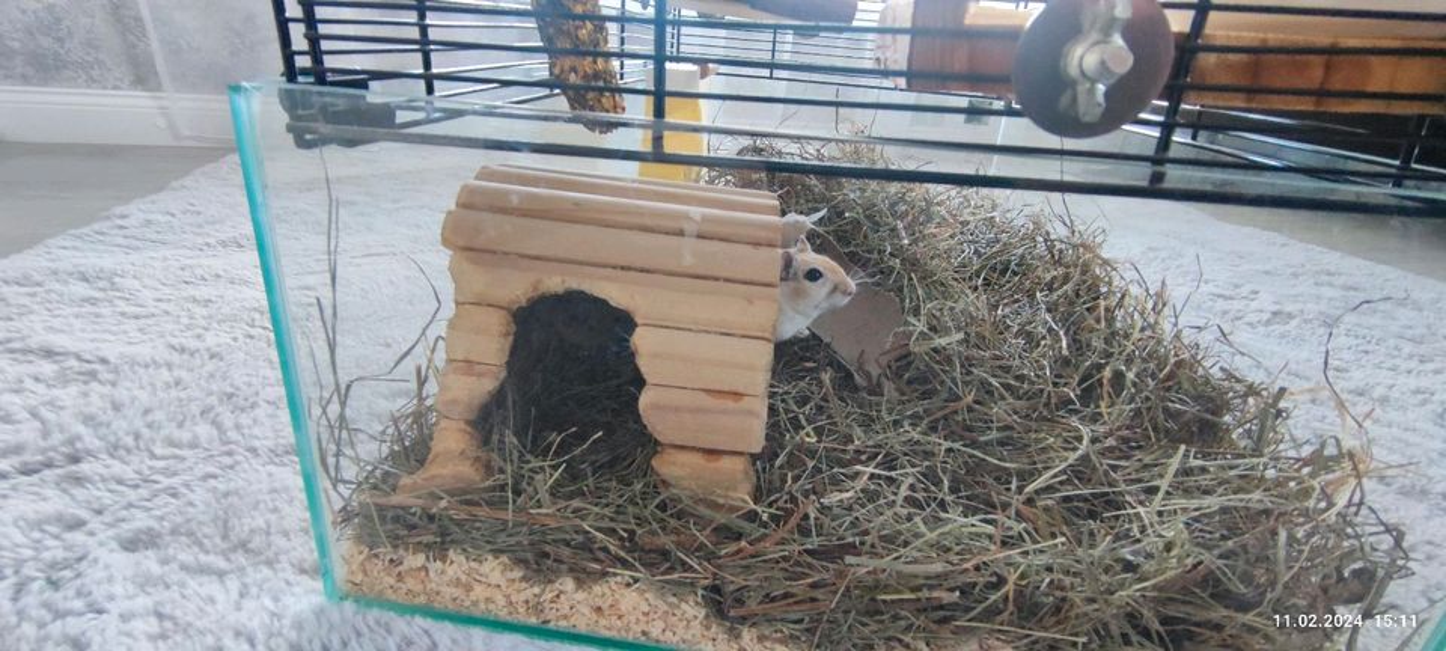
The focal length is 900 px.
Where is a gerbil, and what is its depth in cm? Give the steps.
Position in the image: (808, 290)
Edges: (787, 338), (823, 256)
Span in pixels = sqrt((823 - 787)^2 + (338 - 256)^2) = 90 px
Actual span: about 3.7 cm
Depth = focal length * actual span / span in pixels = 900 * 3.7 / 90 = 37.0 cm
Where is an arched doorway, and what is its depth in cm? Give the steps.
Position in the image: (571, 388)
Edges: (555, 294), (588, 473)
Span in pixels = sqrt((588 - 555)^2 + (473 - 294)^2) = 182 px
Actual span: about 7.8 cm
Depth = focal length * actual span / span in pixels = 900 * 7.8 / 182 = 38.6 cm
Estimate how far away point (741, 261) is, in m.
0.313
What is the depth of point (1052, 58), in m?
0.256
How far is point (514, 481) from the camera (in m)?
0.347
